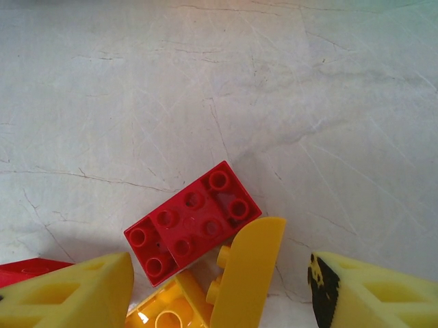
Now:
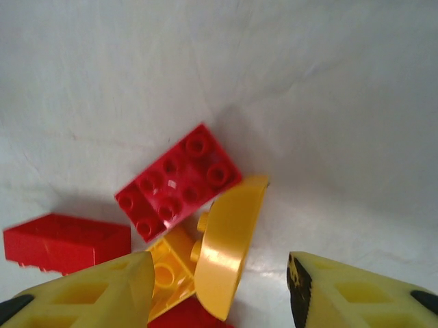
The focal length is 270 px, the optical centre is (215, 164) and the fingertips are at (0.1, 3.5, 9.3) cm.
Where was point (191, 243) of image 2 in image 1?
[201, 288]
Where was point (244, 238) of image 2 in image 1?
[268, 268]
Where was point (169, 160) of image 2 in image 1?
[189, 194]
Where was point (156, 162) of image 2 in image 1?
[175, 195]
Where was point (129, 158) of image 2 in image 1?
[140, 199]
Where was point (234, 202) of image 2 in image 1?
[259, 230]
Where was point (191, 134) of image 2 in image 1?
[213, 170]
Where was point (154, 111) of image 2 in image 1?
[172, 155]
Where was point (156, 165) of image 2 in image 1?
[175, 199]
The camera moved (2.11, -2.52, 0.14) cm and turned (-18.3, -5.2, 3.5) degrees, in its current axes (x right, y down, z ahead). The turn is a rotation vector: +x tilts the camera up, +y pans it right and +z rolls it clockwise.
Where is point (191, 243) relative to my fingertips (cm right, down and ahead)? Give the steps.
Match in image 1: (201, 288)
Lens distortion: small
With the camera's turn undone = (201, 288) rotated by (18.3, 5.2, -3.5) degrees = (230, 194)
Shift in y = 194 - 243 = -49 px
Pixels from centre = 194 - 164 = 30 px
Depth = (focal length * move down - pixels from centre * move ahead) / shift = (270 * (-2.52) - 30 * 0.14) / (-49) = (-680.4 - 4.2) / (-49) = -684.6 / (-49) = 14.0 cm
Right of the camera = (x - centre x) * depth / focal length = (191 - 215) * 14.0 / 270 = -1.2 cm
Down from the camera = (y - centre y) * depth / focal length = (243 - 164) * 14.0 / 270 = 4.1 cm
From the fingertips = (right, down, depth) - fingertips = (-1.2, 4.1, 14.0) - (0.1, 3.5, 9.3) = (-1.3, 0.6, 4.7) cm
Would closing now pinch that exact spot? no
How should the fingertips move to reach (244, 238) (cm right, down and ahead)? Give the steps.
Match in image 1: (268, 268)
Lens distortion: small
With the camera's turn undone = (268, 268) rotated by (18.3, 5.2, -3.5) degrees = (293, 174)
Shift in y = 174 - 238 = -64 px
Pixels from centre = 174 - 164 = 10 px
Depth = (focal length * move down - pixels from centre * move ahead) / shift = (270 * (-2.52) - 10 * 0.14) / (-64) = (-680.4 - 1.4) / (-64) = -681.8 / (-64) = 10.7 cm
Right of the camera = (x - centre x) * depth / focal length = (244 - 215) * 10.7 / 270 = 1.1 cm
Down from the camera = (y - centre y) * depth / focal length = (238 - 164) * 10.7 / 270 = 2.9 cm
From the fingertips = (right, down, depth) - fingertips = (1.1, 2.9, 10.7) - (0.1, 3.5, 9.3) = (1.0, -0.6, 1.4) cm
Would closing now pinch that exact spot? maybe
